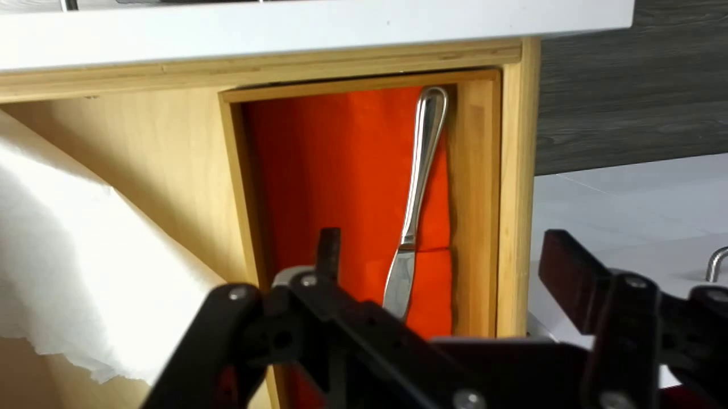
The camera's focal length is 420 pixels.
the light wooden drawer @ column 518, row 187 camera distance (metres)	0.242
camera depth of point column 15, row 376 (metres)	0.308
camera range to the knife @ column 421, row 165 (metres)	0.299
